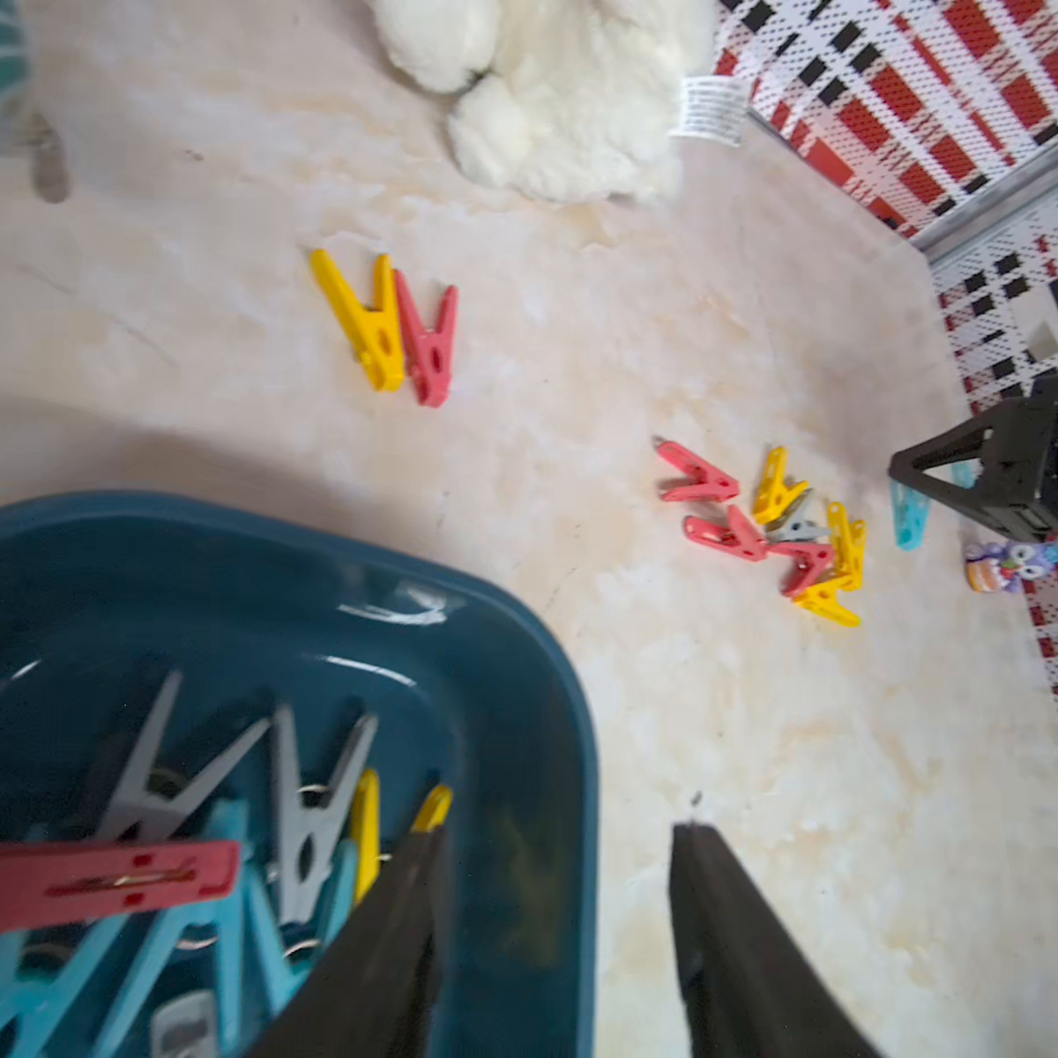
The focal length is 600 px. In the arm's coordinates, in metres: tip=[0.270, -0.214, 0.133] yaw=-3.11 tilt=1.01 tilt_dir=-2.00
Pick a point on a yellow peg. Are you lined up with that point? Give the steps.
Yellow peg: at (363, 813)
Spot straight below the gripper: (351, 827)
Offset right in the picture ≈ 0.003 m
Offset up in the picture ≈ 0.003 m
Picture right, in the arm's axes = (cos(yaw), sin(yaw)) = (cos(-3.11), sin(-3.11)) = (-1.000, -0.032)
Picture up, in the arm's axes = (-sin(yaw), cos(yaw)) = (0.032, -1.000)
Move = offset right × picture right + offset up × picture up = 0.003 × (-1.000, -0.032) + 0.003 × (0.032, -1.000) = (-0.003, -0.003) m
Goal = tip + move = (0.270, -0.214) + (-0.003, -0.003) = (0.267, -0.217) m
Distance to move = √((-0.003)² + (-0.003)²) = 0.004 m
Lined up (within 0.02 m)? 0.004 < 0.02, so yes
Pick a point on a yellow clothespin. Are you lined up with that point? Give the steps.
Yellow clothespin: at (368, 324)
Spot straight below the gripper: (351, 827)
Offset right in the picture ≈ -0.016 m (measured parallel to the ground, though from here the point appears right of the landing spot)
Offset up in the picture ≈ 0.164 m
Picture right, in the arm's axes = (cos(yaw), sin(yaw)) = (cos(-3.11), sin(-3.11)) = (-1.000, -0.032)
Picture up, in the arm's axes = (-sin(yaw), cos(yaw)) = (0.032, -1.000)
Move = offset right × picture right + offset up × picture up = -0.016 × (-1.000, -0.032) + 0.164 × (0.032, -1.000) = (0.021, -0.163) m
Goal = tip + move = (0.270, -0.214) + (0.021, -0.163) = (0.291, -0.377) m
Distance to move = √(0.021² + (-0.163)²) = 0.164 m
Lined up (within 0.02 m)? 0.164 ≥ 0.02, so no
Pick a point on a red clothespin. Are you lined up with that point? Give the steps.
Red clothespin: at (428, 343)
Spot straight below the gripper: (351, 827)
Offset right in the picture ≈ 0.008 m
Offset up in the picture ≈ 0.166 m
Picture right, in the arm's axes = (cos(yaw), sin(yaw)) = (cos(-3.11), sin(-3.11)) = (-1.000, -0.032)
Picture up, in the arm's axes = (-sin(yaw), cos(yaw)) = (0.032, -1.000)
Move = offset right × picture right + offset up × picture up = 0.008 × (-1.000, -0.032) + 0.166 × (0.032, -1.000) = (-0.003, -0.166) m
Goal = tip + move = (0.270, -0.214) + (-0.003, -0.166) = (0.267, -0.380) m
Distance to move = √((-0.003)² + (-0.166)²) = 0.166 m
Lined up (within 0.02 m)? 0.166 ≥ 0.02, so no
